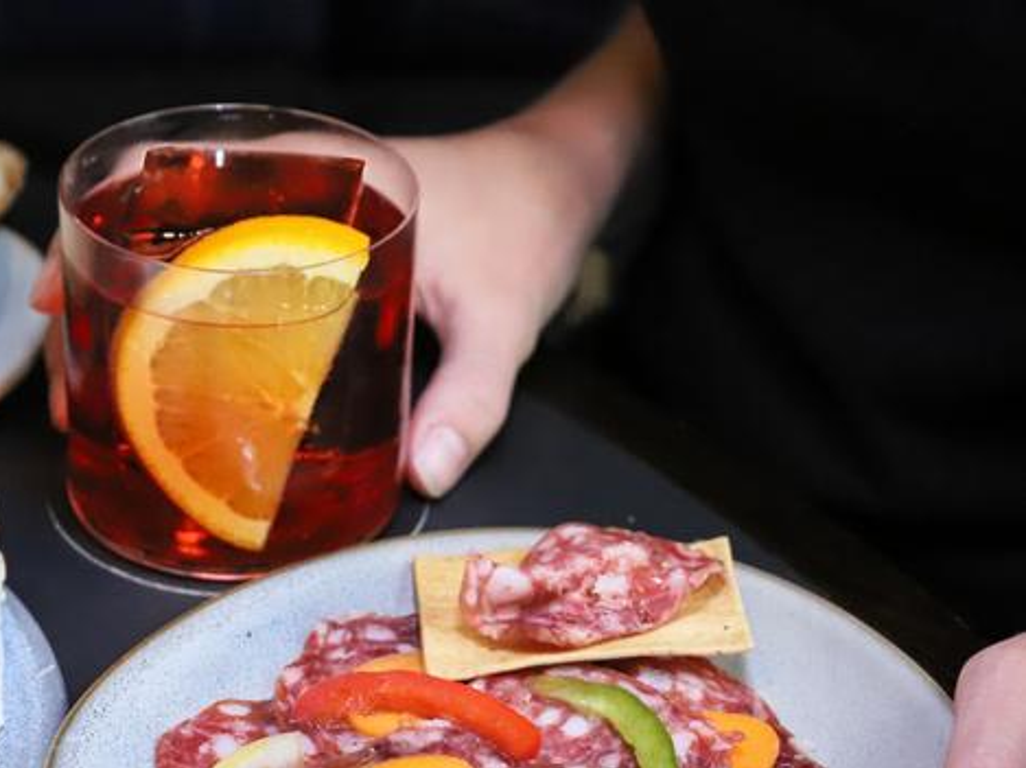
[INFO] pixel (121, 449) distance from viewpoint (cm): 74.0
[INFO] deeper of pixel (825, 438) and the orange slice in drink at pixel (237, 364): pixel (825, 438)
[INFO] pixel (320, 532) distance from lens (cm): 75.1
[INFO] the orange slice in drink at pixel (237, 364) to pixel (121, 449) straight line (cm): 4.5
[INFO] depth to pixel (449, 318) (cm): 81.3
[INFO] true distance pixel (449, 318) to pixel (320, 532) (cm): 9.4
